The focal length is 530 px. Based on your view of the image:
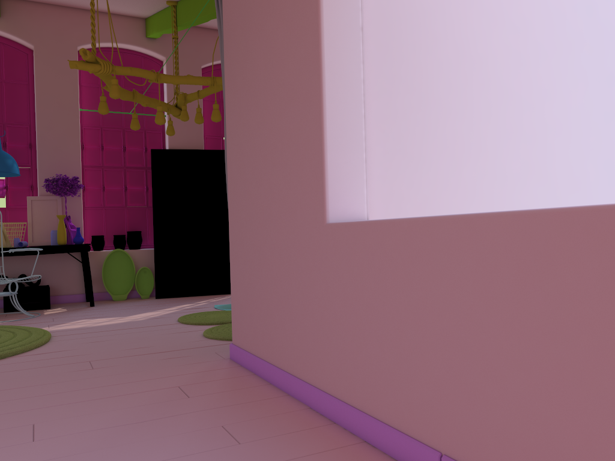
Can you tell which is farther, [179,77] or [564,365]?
[179,77]

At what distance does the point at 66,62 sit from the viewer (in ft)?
24.3

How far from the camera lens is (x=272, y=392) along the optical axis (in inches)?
116

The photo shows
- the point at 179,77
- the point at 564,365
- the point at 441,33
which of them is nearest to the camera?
the point at 564,365

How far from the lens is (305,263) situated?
272cm

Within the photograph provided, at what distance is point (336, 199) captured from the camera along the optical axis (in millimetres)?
2545

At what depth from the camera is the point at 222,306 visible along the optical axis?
250 inches

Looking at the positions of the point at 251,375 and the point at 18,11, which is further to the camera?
the point at 18,11

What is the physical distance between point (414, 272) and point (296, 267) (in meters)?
0.97

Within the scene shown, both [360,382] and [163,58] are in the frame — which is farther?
[163,58]

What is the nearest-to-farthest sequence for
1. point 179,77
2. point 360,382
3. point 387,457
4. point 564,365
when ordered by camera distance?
1. point 564,365
2. point 387,457
3. point 360,382
4. point 179,77

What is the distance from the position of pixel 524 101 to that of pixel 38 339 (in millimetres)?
4164

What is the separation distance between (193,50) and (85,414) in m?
6.75

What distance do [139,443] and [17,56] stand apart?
271 inches

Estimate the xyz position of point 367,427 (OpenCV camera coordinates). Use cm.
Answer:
(25, 79, 222)

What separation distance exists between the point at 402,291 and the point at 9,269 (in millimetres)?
6668

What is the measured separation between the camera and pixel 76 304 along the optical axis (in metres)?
7.25

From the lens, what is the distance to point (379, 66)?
9.04 feet

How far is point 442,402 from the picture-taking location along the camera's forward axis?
1.82 meters

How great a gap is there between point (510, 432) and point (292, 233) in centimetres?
156

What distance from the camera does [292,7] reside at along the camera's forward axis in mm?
2766

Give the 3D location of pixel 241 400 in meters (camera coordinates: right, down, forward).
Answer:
(-0.35, 0.87, 2.83)

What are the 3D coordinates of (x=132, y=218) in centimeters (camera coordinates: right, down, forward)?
(-263, -28, 801)
